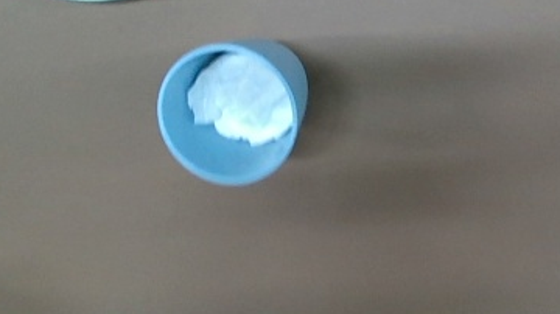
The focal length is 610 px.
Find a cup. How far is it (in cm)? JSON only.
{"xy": [217, 159], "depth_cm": 36.7}
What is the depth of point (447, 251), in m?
0.453
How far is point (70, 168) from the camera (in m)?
0.457
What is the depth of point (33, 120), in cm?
44.9
